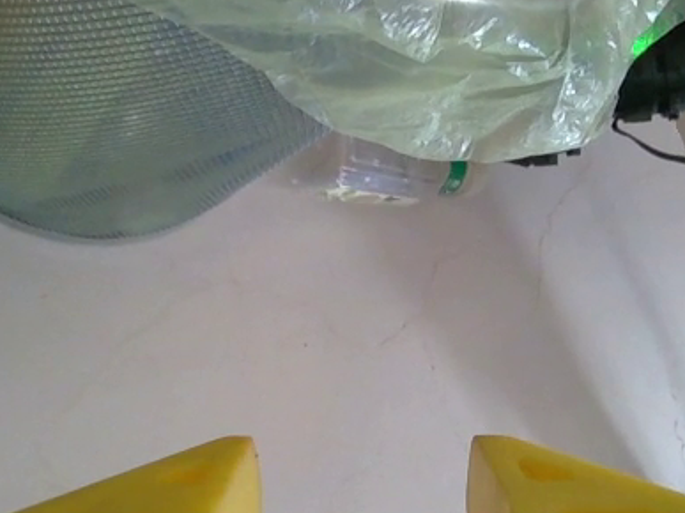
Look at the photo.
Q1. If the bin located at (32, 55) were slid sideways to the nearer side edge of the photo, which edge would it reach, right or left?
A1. left

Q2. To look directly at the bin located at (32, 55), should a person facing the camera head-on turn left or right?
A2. right

